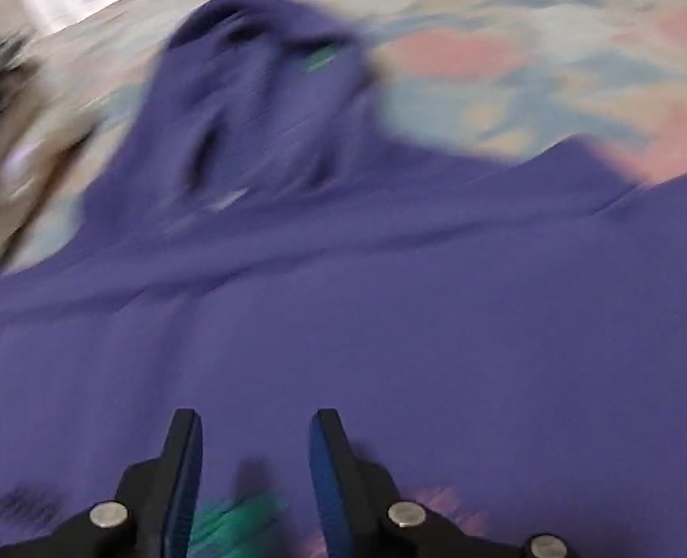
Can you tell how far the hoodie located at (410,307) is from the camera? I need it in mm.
204 millimeters

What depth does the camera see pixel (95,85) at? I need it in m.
0.537 meters

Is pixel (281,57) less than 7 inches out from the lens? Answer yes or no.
no

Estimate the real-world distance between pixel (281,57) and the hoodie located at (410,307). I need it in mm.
267 millimeters

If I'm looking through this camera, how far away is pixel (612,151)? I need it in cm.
24.4 centimeters

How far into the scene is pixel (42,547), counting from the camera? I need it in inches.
2.4 inches

